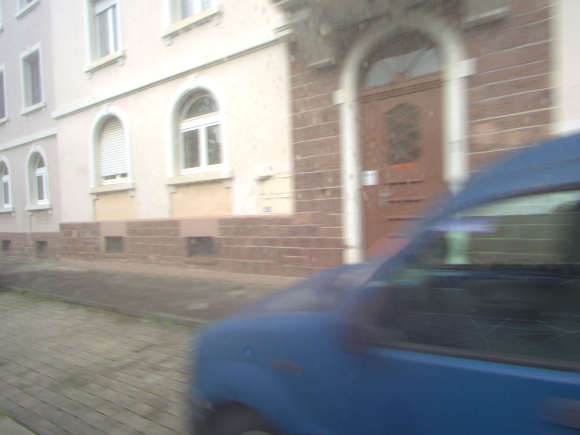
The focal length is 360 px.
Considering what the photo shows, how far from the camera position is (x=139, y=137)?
833 centimetres

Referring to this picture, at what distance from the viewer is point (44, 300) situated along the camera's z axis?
22.0 feet

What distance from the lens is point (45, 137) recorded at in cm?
1138

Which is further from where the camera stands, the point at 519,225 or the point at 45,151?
the point at 45,151

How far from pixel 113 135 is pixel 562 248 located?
9.86 m

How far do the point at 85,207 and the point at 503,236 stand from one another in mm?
10645

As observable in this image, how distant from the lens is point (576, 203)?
1.09m

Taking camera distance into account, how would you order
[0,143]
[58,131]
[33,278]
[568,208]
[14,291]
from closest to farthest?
[568,208] < [14,291] < [33,278] < [58,131] < [0,143]

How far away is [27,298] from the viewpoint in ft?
22.8

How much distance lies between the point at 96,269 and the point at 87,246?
740 mm

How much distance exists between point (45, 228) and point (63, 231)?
6.49 ft

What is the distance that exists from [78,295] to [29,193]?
25.6ft

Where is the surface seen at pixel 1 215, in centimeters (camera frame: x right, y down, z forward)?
(-1077, -4, 1366)

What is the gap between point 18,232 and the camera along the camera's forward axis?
12723 millimetres

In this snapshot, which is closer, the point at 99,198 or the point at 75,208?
the point at 99,198

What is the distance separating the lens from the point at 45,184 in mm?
11904

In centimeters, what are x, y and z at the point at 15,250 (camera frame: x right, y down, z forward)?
(-973, 114, 1293)

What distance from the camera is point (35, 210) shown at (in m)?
12.0

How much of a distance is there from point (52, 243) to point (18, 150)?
148 inches

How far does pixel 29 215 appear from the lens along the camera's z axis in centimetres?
1229

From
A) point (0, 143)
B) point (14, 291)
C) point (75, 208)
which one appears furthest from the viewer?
point (0, 143)

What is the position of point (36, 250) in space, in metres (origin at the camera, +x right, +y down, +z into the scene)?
(-8.39, 1.06, 12.03)

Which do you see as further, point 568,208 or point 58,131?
point 58,131
